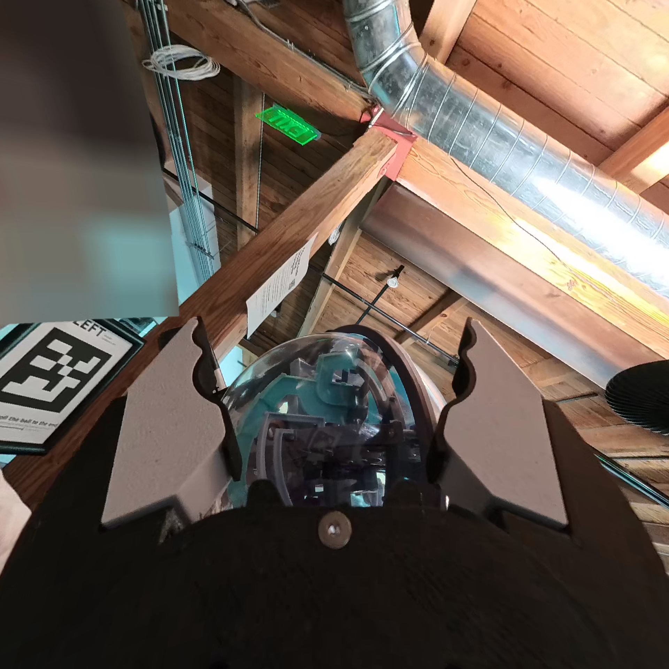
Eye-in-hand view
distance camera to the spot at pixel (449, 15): 1.30 m
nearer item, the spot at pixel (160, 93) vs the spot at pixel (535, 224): The spot at pixel (535, 224)
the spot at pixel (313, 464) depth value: 0.13 m
